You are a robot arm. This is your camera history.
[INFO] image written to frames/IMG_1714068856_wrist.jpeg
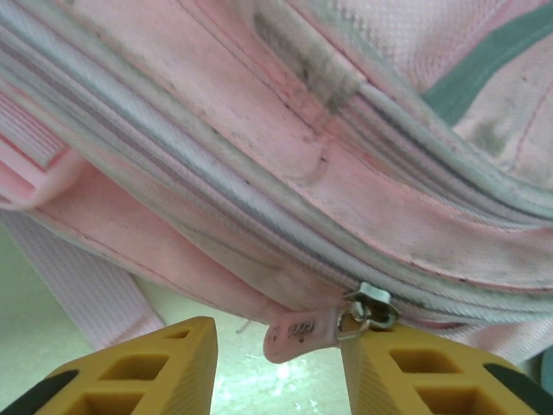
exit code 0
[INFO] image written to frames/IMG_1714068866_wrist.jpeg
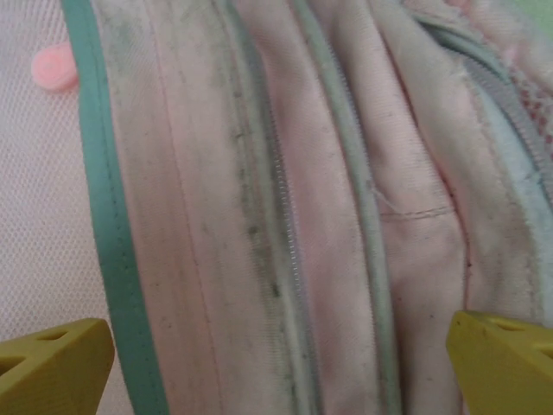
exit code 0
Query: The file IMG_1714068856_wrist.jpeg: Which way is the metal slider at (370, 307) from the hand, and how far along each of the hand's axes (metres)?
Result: 0.022 to the right, 0.016 up, 0.009 back
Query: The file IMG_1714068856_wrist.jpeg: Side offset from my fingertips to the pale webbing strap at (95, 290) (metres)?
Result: 0.072 to the left
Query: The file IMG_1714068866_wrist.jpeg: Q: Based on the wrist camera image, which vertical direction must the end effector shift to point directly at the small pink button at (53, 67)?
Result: up
